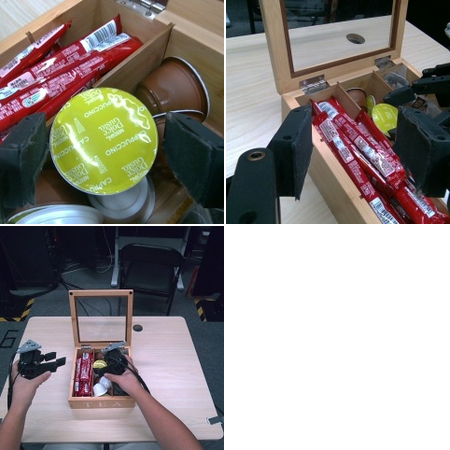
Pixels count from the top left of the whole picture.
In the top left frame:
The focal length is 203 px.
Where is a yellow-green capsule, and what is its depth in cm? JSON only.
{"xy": [104, 140], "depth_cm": 9.8}
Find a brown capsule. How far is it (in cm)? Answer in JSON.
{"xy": [175, 88], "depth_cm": 12.9}
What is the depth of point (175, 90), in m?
0.129
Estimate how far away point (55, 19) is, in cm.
15.0
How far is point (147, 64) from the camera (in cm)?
13.8
